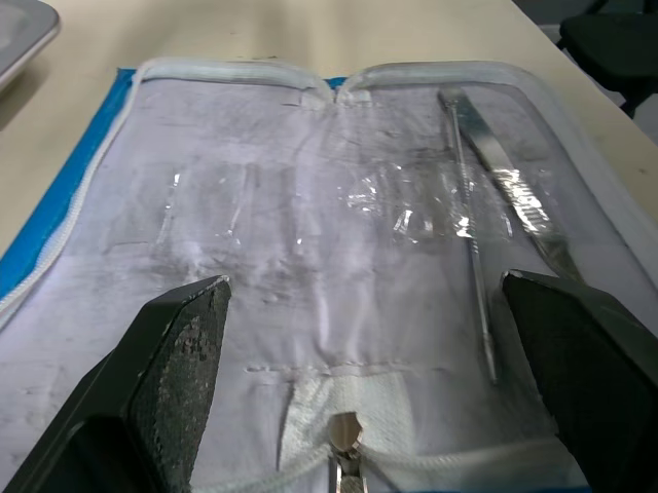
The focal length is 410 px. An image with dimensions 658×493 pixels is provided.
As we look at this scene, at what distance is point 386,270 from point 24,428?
8.6cm

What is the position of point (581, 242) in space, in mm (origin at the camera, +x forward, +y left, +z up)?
(110, -69, 1)

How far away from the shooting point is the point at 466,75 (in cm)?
16.7

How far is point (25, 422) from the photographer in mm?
81

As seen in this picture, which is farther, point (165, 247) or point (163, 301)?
point (165, 247)

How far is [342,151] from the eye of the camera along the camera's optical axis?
0.136 metres

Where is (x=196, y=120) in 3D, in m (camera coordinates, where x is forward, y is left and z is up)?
(0.150, 0.049, 0.047)

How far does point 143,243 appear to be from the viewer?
0.364ft

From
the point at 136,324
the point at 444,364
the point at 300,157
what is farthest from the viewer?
the point at 300,157

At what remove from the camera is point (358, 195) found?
122 mm

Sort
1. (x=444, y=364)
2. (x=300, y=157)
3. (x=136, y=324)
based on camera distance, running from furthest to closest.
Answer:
(x=300, y=157), (x=444, y=364), (x=136, y=324)

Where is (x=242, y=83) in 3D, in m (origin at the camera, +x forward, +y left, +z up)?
(0.169, 0.037, 0.068)

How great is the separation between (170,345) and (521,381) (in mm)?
73

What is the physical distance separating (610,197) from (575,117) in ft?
0.150

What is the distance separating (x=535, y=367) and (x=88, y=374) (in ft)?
0.276

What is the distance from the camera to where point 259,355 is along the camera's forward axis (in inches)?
3.66

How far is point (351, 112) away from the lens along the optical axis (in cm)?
15.2

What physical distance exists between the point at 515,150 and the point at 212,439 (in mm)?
125

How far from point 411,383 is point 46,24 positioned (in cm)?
23.2

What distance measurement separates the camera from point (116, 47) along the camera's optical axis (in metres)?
0.199

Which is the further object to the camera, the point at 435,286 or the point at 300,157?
the point at 300,157

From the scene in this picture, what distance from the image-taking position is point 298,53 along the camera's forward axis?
193 millimetres

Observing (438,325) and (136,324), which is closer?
(136,324)
